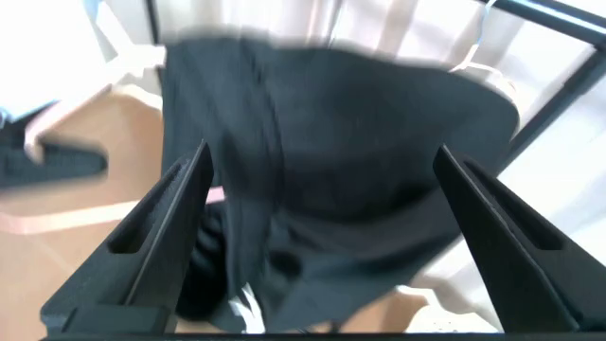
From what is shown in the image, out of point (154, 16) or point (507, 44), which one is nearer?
point (507, 44)

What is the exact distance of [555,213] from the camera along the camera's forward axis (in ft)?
2.758

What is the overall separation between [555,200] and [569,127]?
0.760ft

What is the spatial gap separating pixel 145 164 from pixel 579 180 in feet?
5.503

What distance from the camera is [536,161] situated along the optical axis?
0.788 meters

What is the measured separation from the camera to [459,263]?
1174 millimetres

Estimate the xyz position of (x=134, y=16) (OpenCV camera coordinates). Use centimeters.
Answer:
(-64.9, -60.1, 116.1)

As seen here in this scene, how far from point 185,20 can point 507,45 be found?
991 millimetres

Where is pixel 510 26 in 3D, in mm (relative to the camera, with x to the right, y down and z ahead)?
(456, -315, 651)

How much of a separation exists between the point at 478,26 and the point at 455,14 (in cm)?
5.8

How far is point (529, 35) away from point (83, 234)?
5.315 ft

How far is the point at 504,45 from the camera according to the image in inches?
26.71

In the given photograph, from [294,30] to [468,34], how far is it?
1.517 feet

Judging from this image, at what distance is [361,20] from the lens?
0.807 meters

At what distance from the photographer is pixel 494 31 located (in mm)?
672

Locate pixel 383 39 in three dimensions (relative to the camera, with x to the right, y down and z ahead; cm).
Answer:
(21.9, -35.7, 81.5)

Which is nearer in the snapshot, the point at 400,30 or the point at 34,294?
the point at 400,30

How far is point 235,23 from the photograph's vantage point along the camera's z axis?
0.970 meters

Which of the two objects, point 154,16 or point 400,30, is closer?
point 400,30

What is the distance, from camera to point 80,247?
120.7 cm

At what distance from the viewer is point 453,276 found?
123.2cm
